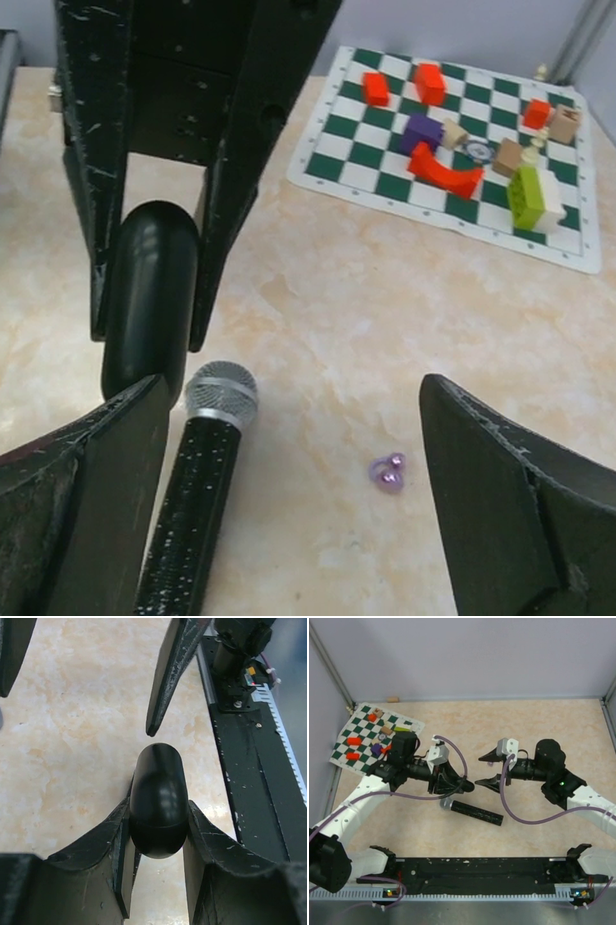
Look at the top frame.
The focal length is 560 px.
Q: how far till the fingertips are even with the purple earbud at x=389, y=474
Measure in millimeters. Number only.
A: 84
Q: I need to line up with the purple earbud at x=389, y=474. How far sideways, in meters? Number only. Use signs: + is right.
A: +0.060
